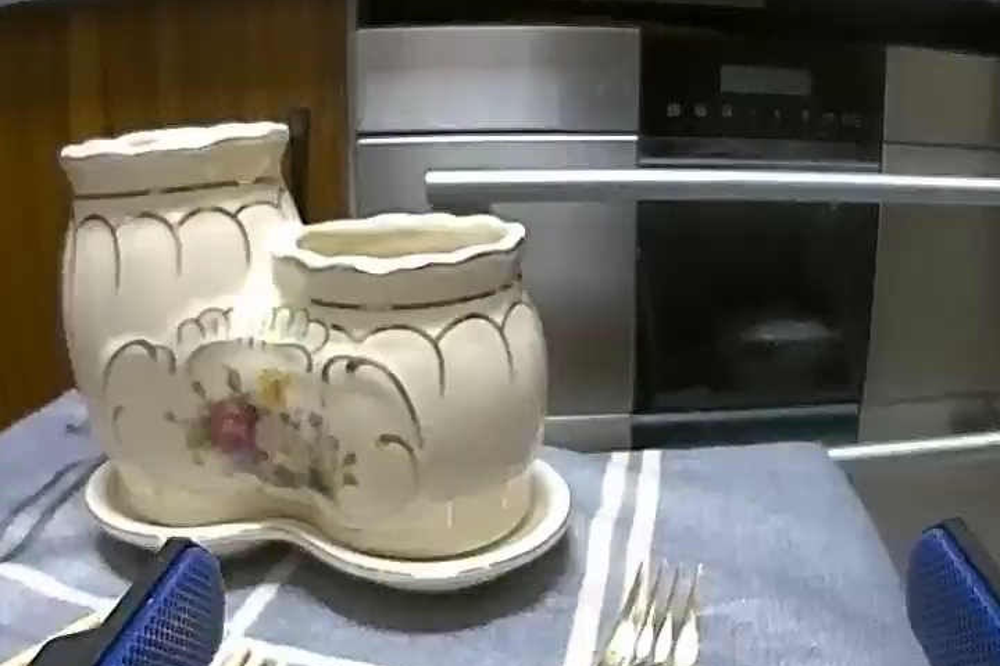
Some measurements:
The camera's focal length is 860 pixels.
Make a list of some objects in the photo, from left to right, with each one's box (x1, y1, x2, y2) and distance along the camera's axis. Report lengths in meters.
white ceramic utensil holder: [61, 123, 547, 558], 0.239 m
white ceramic tray: [85, 458, 571, 594], 0.283 m

